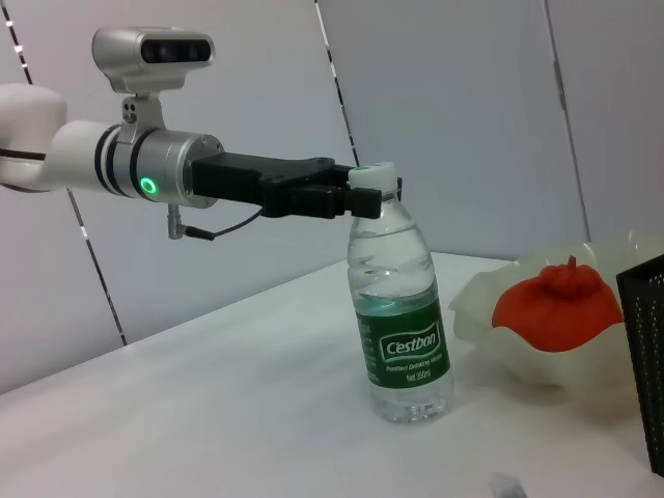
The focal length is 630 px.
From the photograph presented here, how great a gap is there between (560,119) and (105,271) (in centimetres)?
58.8

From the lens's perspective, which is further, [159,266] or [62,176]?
[159,266]

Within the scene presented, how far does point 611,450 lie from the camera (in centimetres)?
35.6

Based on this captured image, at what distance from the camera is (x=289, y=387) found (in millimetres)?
560

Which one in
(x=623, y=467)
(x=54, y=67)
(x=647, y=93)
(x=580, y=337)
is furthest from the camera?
(x=54, y=67)

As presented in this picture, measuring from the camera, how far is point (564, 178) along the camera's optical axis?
644mm

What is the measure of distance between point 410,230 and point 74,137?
25.8cm

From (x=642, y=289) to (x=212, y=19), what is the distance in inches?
28.62

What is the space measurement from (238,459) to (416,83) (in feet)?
1.716

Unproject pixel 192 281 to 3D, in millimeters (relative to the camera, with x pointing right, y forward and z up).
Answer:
(-207, 886, -44)

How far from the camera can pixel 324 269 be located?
3.170 feet

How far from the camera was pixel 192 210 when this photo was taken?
0.876 m

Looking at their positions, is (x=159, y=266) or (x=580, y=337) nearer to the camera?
(x=580, y=337)

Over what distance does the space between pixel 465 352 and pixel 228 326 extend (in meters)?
0.360

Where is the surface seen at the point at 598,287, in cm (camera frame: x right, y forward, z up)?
(18.0, 43.9, -2.6)

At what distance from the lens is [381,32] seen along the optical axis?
0.822m

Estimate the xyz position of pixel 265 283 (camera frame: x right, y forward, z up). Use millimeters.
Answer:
(-110, 934, -50)

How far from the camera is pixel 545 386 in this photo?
0.445m

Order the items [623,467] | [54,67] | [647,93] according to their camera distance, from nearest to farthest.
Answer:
[623,467] < [647,93] < [54,67]

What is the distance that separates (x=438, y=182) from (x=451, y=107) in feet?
0.356

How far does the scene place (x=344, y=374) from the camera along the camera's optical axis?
55.7cm

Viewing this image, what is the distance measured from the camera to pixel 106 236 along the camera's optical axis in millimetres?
830

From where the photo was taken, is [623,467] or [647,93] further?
[647,93]
